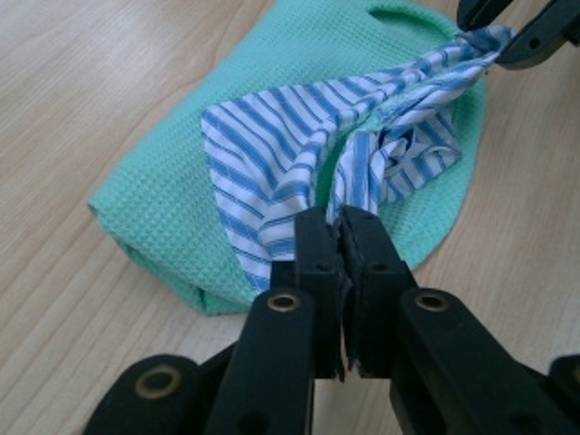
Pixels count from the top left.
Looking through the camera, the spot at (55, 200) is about 17.5 centimeters away.
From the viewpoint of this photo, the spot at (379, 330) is 7.7 centimeters away.
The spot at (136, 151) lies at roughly 14.5 centimeters from the camera.
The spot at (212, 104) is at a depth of 16.1 centimeters.
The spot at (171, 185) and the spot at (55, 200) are 7.1 centimeters apart.
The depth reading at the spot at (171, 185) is 14.1 centimeters.
